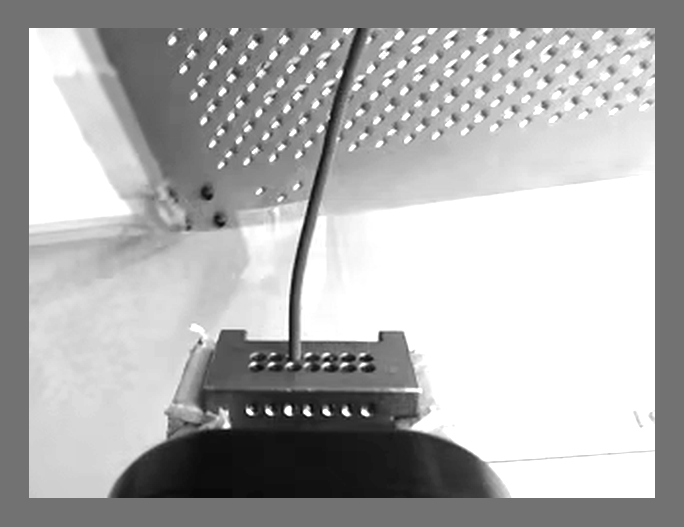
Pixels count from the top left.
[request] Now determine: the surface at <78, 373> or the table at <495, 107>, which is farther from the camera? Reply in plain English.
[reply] The surface at <78, 373> is the farther one.
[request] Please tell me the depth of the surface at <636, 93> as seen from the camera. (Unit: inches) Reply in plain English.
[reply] Roughly 16.4 inches.
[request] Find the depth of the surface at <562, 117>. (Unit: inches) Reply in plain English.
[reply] 16.7 inches or so.
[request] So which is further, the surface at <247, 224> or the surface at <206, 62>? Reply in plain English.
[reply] It would be the surface at <247, 224>.
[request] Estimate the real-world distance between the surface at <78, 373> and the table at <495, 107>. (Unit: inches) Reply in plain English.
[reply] roughly 19.8 inches
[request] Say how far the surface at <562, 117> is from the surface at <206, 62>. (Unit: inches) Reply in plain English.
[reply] It's about 9.7 inches.
